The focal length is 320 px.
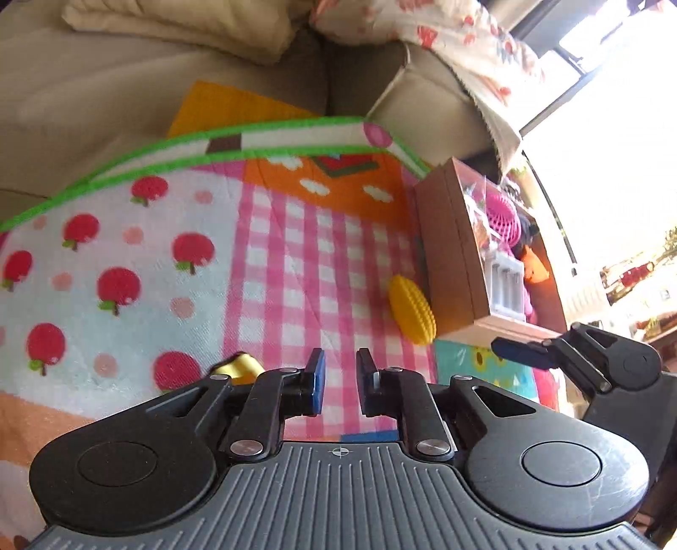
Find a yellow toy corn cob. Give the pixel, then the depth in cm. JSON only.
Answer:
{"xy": [412, 308], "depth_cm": 26.0}

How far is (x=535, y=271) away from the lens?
353 millimetres

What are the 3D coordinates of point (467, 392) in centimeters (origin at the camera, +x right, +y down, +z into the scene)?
(3.7, 3.2, 8.1)

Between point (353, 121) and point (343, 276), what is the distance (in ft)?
0.73

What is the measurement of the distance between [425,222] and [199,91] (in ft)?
1.00

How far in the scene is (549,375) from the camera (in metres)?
0.38

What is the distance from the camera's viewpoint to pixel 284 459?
5.7cm

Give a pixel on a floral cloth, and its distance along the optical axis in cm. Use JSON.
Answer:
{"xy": [466, 43], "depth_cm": 34.0}

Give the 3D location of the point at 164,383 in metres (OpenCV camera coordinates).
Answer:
(-0.104, 0.062, 0.162)

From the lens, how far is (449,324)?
0.922ft

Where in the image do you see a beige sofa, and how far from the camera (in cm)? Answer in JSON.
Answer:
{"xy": [127, 83], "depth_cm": 31.7}

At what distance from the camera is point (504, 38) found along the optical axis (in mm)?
348

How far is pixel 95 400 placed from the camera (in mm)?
133

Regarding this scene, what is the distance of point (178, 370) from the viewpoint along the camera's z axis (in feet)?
0.56

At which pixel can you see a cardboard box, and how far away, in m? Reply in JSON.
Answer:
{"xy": [444, 258], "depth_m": 0.309}

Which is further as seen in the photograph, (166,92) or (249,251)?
(166,92)

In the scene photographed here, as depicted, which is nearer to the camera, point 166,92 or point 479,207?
point 479,207

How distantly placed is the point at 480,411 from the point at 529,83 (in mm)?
566

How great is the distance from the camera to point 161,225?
0.658ft

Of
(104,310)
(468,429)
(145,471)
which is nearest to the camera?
(145,471)

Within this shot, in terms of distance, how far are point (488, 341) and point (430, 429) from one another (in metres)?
0.27
